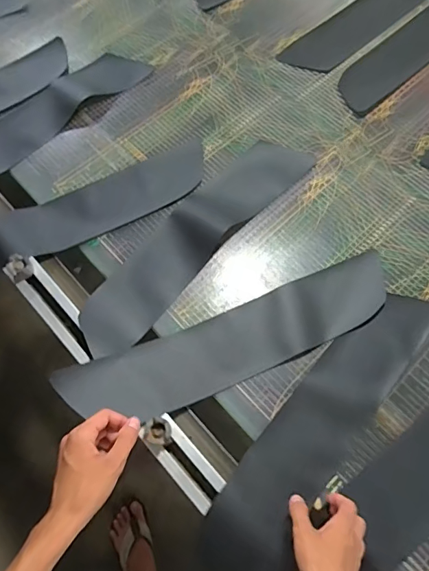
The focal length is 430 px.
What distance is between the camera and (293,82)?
3.098 feet

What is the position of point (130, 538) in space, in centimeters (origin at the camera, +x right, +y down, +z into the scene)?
(-23.3, 70.2, 122.9)

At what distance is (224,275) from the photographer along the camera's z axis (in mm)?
755

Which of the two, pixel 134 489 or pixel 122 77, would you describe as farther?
pixel 134 489

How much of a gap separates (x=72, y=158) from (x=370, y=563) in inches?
33.02

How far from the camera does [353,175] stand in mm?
844

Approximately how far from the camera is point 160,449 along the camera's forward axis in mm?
624

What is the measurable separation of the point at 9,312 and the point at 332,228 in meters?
1.204

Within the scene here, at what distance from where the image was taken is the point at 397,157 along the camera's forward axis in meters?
0.866

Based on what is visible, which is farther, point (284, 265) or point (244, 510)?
point (284, 265)

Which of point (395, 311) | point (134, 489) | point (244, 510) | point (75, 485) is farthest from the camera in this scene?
point (134, 489)

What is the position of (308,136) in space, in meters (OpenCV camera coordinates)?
(0.193, -0.307, 0.880)

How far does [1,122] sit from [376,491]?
963 mm

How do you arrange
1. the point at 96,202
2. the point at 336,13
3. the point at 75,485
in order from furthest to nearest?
the point at 336,13, the point at 96,202, the point at 75,485

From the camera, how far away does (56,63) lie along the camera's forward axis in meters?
0.950

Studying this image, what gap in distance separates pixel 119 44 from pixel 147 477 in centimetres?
123.3

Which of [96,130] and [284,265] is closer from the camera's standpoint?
[284,265]

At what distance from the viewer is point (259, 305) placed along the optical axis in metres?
0.737

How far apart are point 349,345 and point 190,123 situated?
541mm

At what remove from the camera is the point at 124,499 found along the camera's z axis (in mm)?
1358

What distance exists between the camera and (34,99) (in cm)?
90.4

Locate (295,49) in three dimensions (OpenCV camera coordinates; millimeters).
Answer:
(188, -549, 986)

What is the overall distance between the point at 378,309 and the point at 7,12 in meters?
1.111
